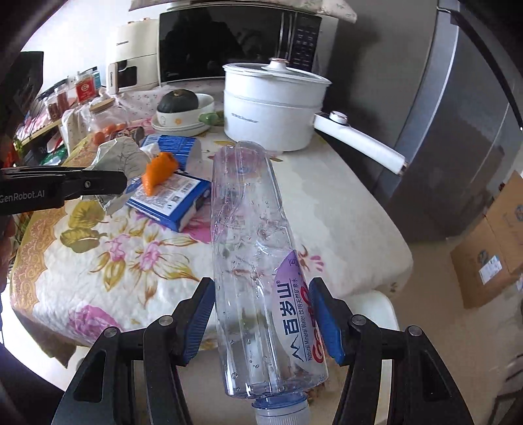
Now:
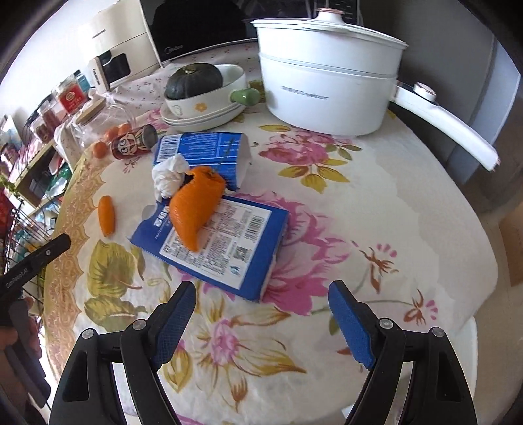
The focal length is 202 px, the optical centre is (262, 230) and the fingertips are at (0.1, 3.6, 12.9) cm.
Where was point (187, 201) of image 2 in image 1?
[153, 167]
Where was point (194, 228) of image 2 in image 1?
[152, 182]
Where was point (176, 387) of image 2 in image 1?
[108, 287]
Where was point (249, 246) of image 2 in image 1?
[181, 196]
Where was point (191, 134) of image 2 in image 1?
[167, 136]
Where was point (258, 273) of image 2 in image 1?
[182, 210]
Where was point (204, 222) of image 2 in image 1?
[160, 182]
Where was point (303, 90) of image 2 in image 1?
[243, 116]
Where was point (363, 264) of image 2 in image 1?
[257, 222]
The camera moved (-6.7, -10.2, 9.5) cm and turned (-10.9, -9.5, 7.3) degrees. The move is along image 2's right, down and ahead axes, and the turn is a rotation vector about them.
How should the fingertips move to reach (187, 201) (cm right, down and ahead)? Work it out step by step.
In image 1: (153, 167)
Lens distortion: too large to triangulate
Estimated depth ≈ 16.9 cm
Right of the camera ≈ -6.7 cm
Down from the camera ≈ -2.6 cm
Offset = (right, down, depth) - fingertips = (-6.7, -2.6, 16.9) - (0.1, 3.6, 12.9) = (-6.8, -6.2, 4.0) cm
Between the fingers? no
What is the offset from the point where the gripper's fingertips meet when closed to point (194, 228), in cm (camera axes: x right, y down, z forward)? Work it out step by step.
In image 1: (152, 182)
Lens distortion: too large to triangulate
Estimated depth ≈ 17.1 cm
Right of the camera ≈ -6.1 cm
Down from the camera ≈ -0.1 cm
Offset = (right, down, depth) - fingertips = (-6.1, -0.1, 17.1) - (0.1, 3.6, 12.9) = (-6.2, -3.7, 4.2) cm
Between the fingers? no
